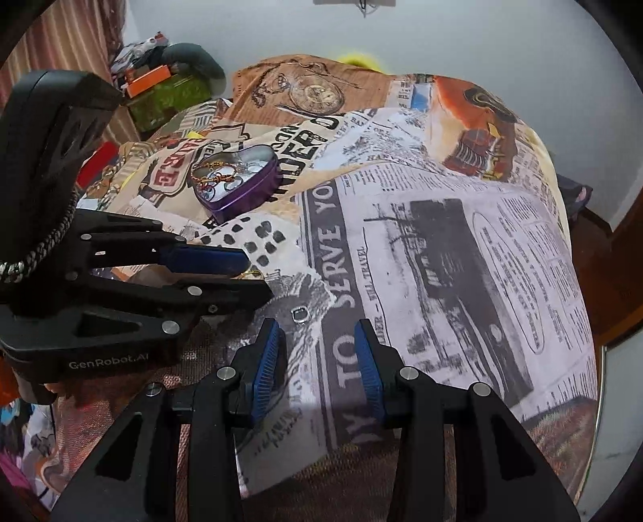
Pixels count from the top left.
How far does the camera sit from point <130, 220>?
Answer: Looks like 13.0 cm.
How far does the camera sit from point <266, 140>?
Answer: Looks like 30.5 cm.
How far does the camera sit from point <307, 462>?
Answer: Looks like 7.4 cm.
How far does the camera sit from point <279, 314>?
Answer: Looks like 13.1 cm.
